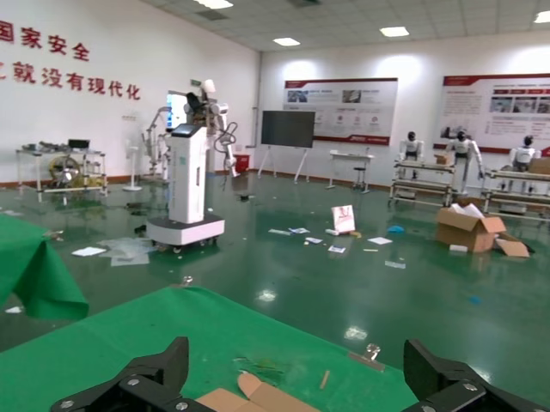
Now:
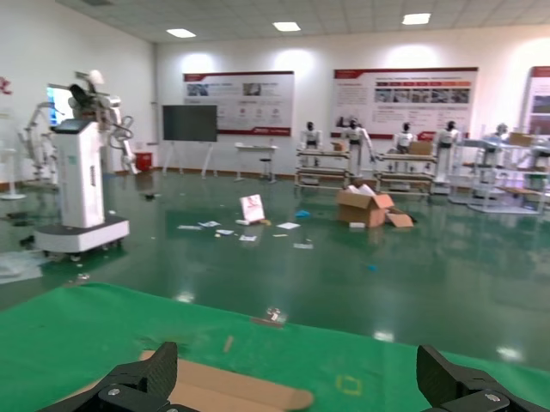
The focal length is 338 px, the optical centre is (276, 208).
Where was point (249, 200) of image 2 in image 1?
[341, 210]
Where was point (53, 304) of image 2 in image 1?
[162, 304]
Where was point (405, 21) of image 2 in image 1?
[538, 20]
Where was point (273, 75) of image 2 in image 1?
[375, 82]
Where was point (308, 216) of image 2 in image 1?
[401, 232]
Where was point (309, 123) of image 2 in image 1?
[411, 132]
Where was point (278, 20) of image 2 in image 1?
[385, 25]
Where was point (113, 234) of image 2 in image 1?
[211, 232]
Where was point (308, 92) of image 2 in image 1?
[411, 100]
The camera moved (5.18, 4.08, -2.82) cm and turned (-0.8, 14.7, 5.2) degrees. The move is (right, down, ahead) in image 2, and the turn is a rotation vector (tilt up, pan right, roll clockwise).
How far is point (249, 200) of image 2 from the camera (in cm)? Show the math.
Match in image 1: (341, 210)
Lens distortion: small
Corrected for the turn = (341, 210) rotated by (0.8, -14.7, -5.2) degrees = (253, 203)
Disparity in x = 253 - 249 = 4 px, too small to triangulate
Depth by eye ~ 408.2 cm
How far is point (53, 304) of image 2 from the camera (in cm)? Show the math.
Match in image 1: (162, 304)
Lens distortion: small
Corrected for the turn = (162, 304) rotated by (0.8, -14.7, -5.2) degrees = (65, 326)
Disparity in y = 326 - 304 = 22 px
Pixels from centre = 326 - 208 = 118 px
Depth = (focal length * move down - pixels from centre * move ahead) / disparity = (338 * 4.08 - 118 * (-2.82)) / 22 = (1379.04 - (-332.76)) / 22 = 1711.8 / 22 = 77.8 cm
